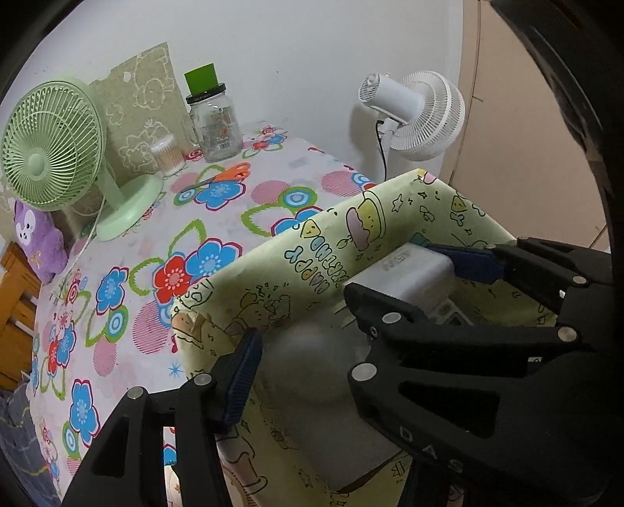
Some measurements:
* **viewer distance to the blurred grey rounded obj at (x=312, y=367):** 16.3 centimeters
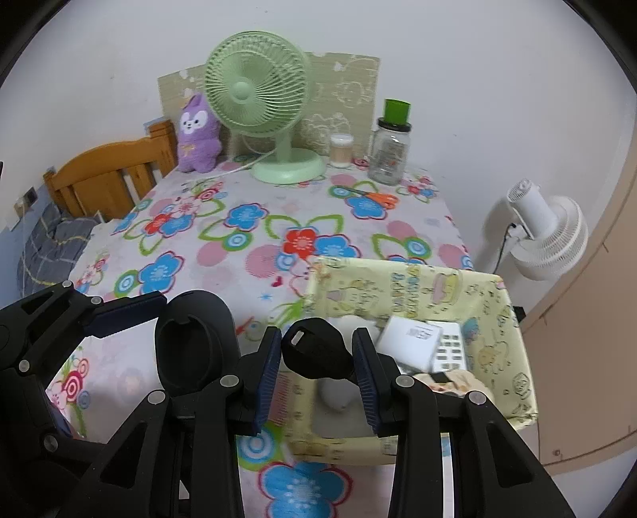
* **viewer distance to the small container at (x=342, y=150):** 51.3 centimeters
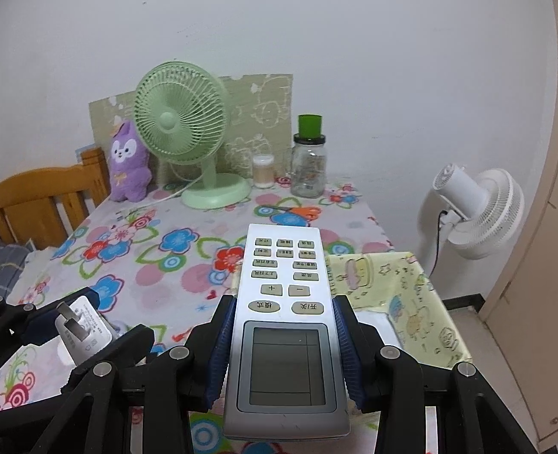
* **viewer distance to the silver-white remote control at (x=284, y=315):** 10.6 centimeters
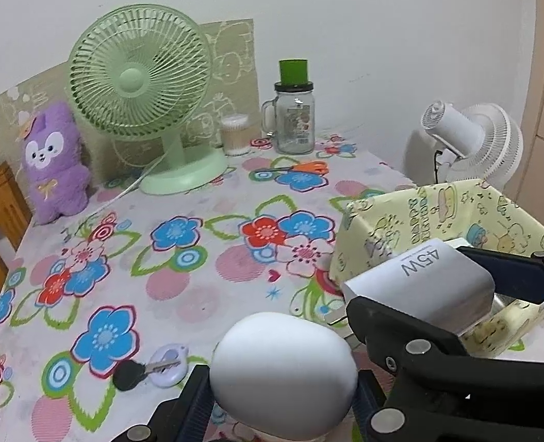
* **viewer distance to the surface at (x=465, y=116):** 68.5 centimeters
